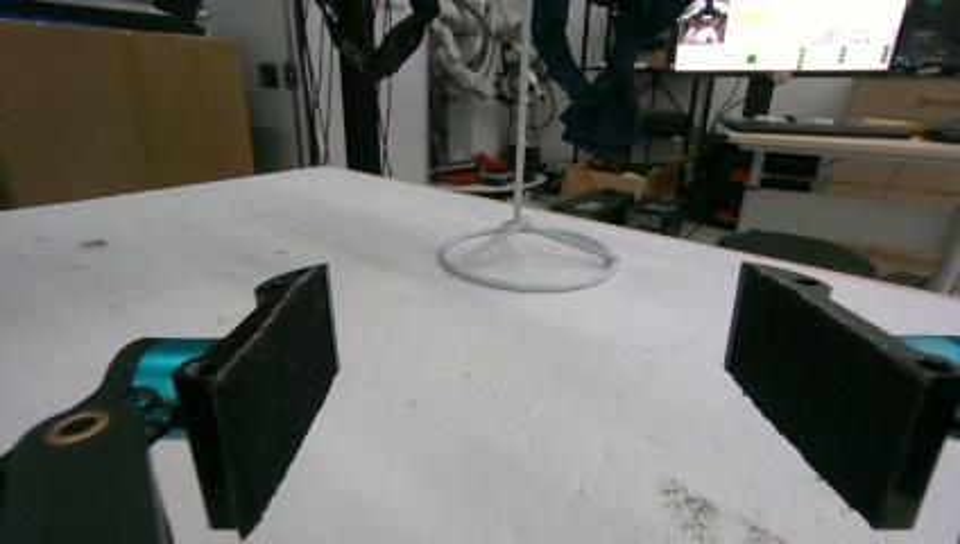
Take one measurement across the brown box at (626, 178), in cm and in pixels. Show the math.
Real size: about 62.6 cm
Edge pixels: (561, 183), (679, 175)
Size in the image = sqrt((679 - 561)^2 + (183 - 175)^2) = 118 px
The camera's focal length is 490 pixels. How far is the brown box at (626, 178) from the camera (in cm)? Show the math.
Depth = focal length * real size / size in the image = 490 * 62.6 / 118 = 259.9 cm
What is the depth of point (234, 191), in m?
0.58
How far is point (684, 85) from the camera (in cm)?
290.6
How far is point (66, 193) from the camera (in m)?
1.63
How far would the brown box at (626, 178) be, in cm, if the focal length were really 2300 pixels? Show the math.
Depth = focal length * real size / size in the image = 2300 * 62.6 / 118 = 1220.2 cm
